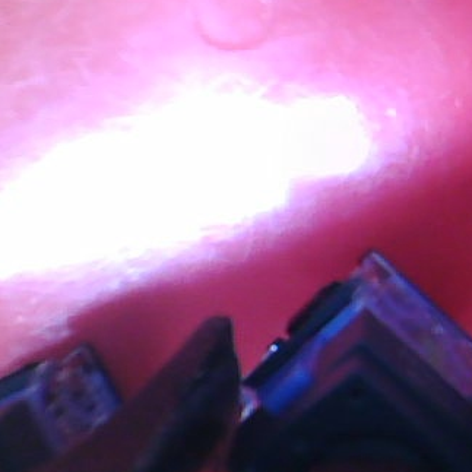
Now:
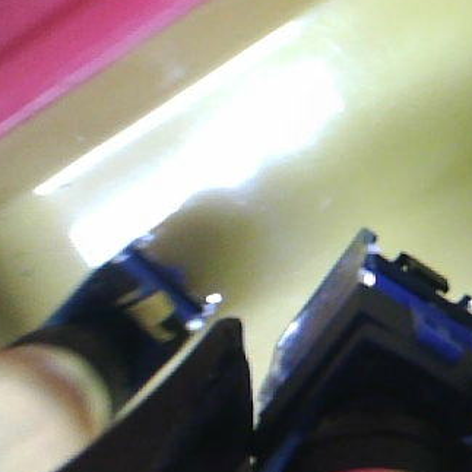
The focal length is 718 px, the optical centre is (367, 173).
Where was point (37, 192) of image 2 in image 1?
out of view
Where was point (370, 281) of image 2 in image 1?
moved
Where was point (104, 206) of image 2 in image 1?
out of view
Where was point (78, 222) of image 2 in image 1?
out of view
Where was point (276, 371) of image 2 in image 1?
moved
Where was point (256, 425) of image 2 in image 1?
on the gripper
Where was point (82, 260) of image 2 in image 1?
out of view
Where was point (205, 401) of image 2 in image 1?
on the gripper
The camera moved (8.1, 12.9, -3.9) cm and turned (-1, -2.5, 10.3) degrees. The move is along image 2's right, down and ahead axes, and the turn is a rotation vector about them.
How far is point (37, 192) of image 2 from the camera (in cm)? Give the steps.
Same point in image 1: out of view, so can't triangulate
Depth by eye ≈ 20.8 cm
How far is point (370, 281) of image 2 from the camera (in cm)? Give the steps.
Same point in image 1: it moved, so can't triangulate
Depth by eye ≈ 11.1 cm
